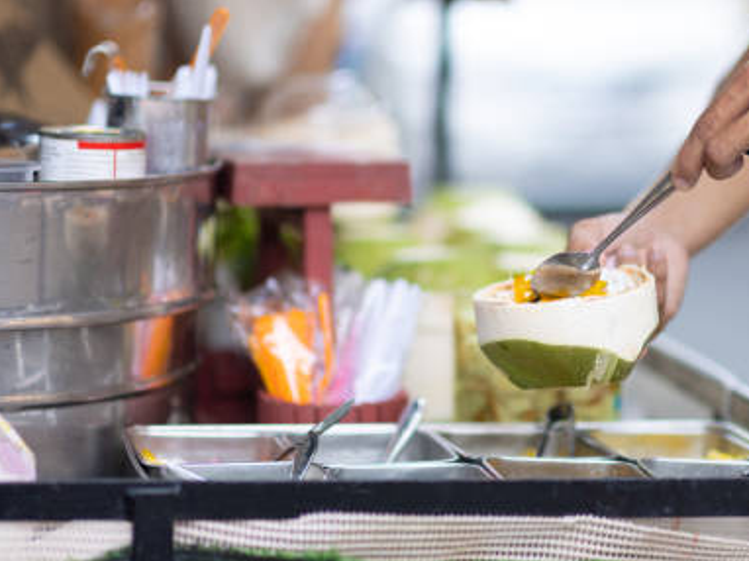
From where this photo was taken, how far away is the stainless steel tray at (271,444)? 5.7 ft
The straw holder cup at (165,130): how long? 0.3 ft
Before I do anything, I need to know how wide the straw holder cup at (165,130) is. 0.2 ft
